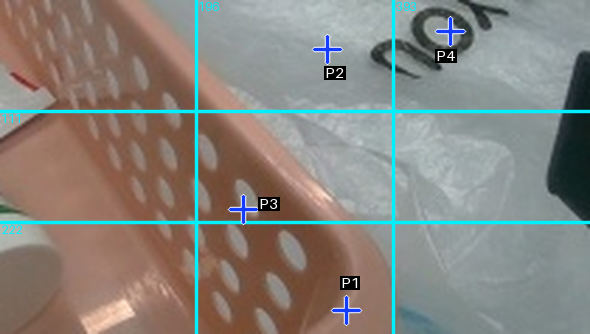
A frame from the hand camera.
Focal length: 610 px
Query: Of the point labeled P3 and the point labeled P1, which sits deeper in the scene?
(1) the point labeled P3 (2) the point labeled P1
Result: 1
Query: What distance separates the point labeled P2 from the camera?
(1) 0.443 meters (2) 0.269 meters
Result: 2
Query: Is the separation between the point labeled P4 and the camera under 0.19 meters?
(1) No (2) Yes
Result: 1
